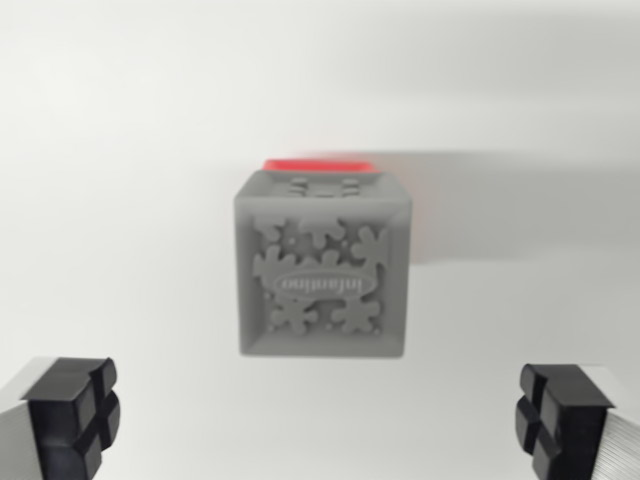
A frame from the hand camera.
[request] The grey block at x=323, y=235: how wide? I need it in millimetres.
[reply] 53
